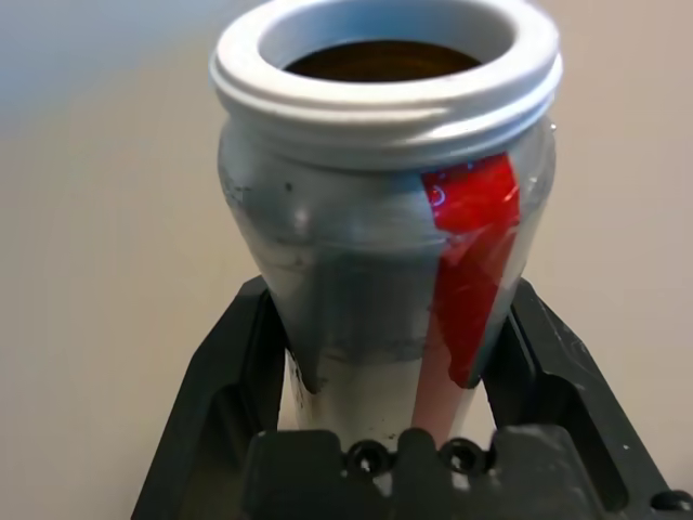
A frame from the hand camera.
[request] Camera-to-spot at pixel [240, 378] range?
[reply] Approximately 7.6 cm
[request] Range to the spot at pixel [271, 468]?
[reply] Approximately 5.7 cm
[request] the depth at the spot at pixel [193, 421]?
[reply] Approximately 7.0 cm
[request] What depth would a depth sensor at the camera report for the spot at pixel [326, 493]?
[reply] Approximately 5.4 cm
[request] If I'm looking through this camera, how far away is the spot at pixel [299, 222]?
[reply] Approximately 6.0 cm
